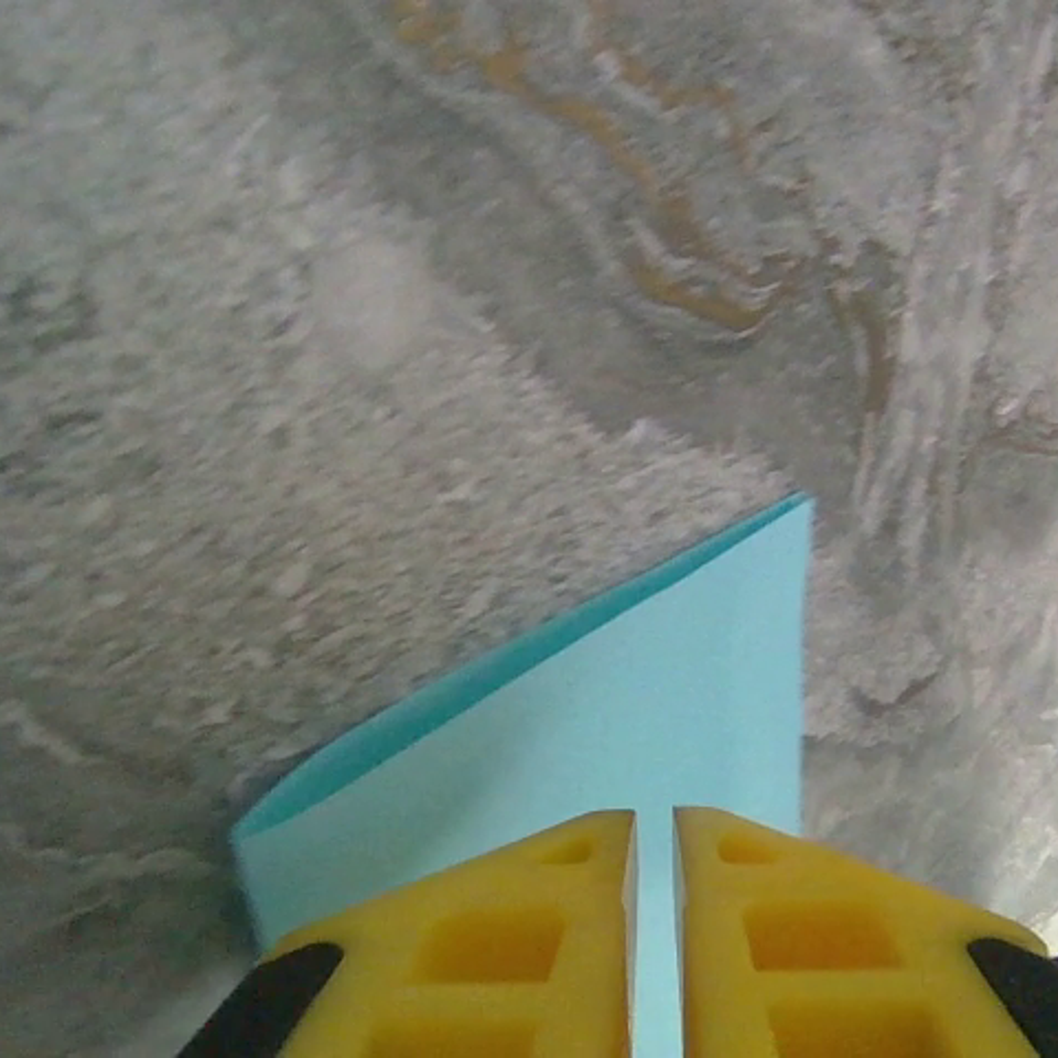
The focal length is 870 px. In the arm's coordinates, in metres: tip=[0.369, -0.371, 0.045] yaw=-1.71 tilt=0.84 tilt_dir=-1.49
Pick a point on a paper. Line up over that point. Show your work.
Paper: at (651, 704)
Spot straight below the gripper: (512, 774)
Gap right in the image ≈ 0.025 m
Gap up in the image ≈ 0.000 m
Image right, in the arm's axes = (cos(yaw), sin(yaw)) = (cos(-1.71), sin(-1.71)) = (-0.139, -0.990)
Image up, in the arm's axes = (-sin(yaw), cos(yaw)) = (0.990, -0.139)
Move = gap right × image right + gap up × image up = 0.025 × (-0.139, -0.990) + 0.000 × (0.990, -0.139) = (-0.003, -0.025) m
Goal = tip + move = (0.369, -0.371) + (-0.003, -0.025) = (0.366, -0.396) m
Length of the move = √((-0.003)² + (-0.025)²) = 0.025 m
Already lined up (within 0.02 m)? 0.025 ≥ 0.02, so no
